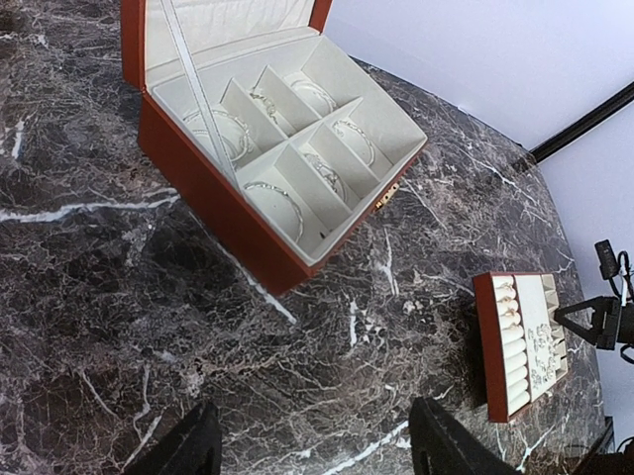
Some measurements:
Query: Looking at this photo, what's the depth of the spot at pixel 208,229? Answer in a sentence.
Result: I'd say 25.0 cm.
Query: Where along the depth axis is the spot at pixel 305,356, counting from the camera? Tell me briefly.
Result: Roughly 24.7 cm.
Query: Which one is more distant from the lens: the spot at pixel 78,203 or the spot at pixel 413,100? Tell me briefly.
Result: Probably the spot at pixel 413,100.
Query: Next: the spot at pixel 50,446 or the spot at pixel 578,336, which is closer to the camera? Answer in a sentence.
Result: The spot at pixel 50,446 is closer.
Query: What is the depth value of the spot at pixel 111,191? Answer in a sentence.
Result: It's 22.3 cm away.
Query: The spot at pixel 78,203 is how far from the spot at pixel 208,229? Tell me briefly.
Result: Roughly 10.2 cm in a straight line.
